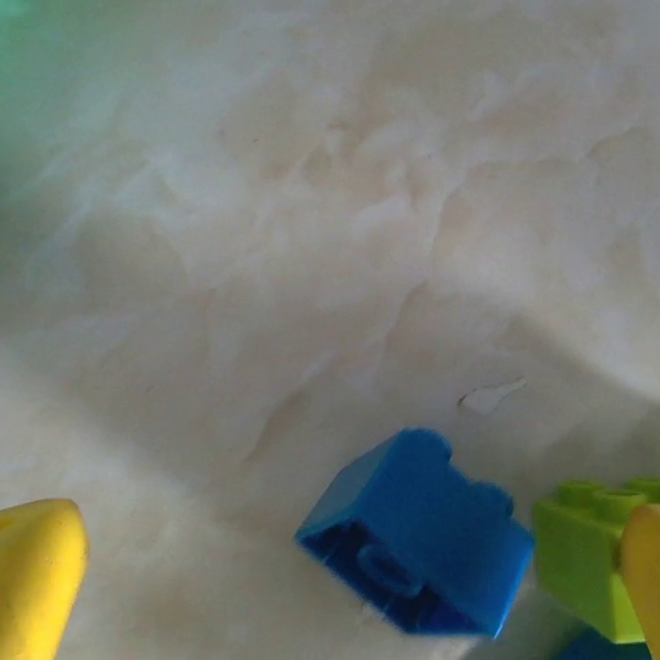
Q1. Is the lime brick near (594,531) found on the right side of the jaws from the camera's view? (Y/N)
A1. Y

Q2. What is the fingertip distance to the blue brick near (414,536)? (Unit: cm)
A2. 1 cm

